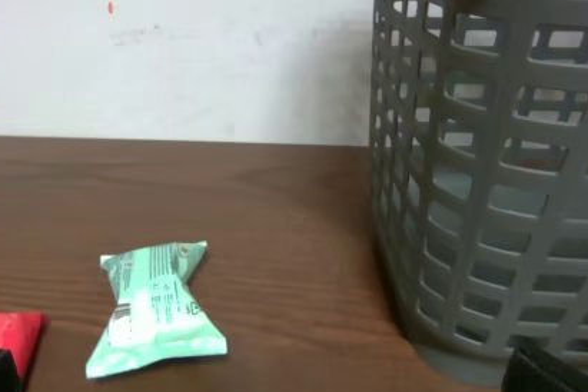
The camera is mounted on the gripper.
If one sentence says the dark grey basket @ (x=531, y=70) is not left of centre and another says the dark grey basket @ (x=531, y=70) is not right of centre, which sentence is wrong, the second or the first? The second.
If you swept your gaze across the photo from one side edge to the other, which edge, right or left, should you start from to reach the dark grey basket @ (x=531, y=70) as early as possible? Right.
